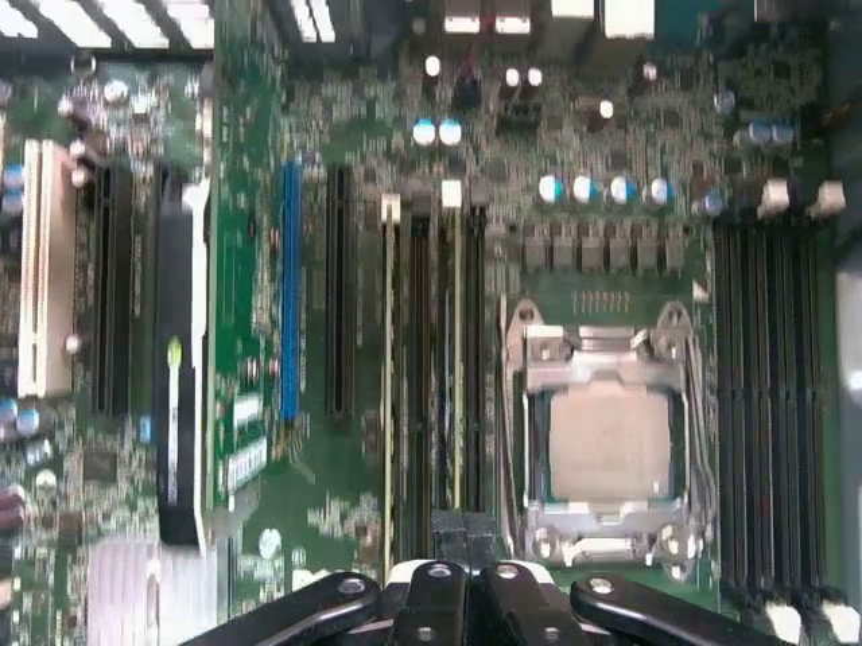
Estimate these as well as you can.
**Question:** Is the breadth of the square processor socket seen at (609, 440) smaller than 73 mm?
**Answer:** yes

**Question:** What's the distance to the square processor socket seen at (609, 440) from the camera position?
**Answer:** 189 mm

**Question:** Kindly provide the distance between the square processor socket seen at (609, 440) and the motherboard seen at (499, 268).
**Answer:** 73 mm

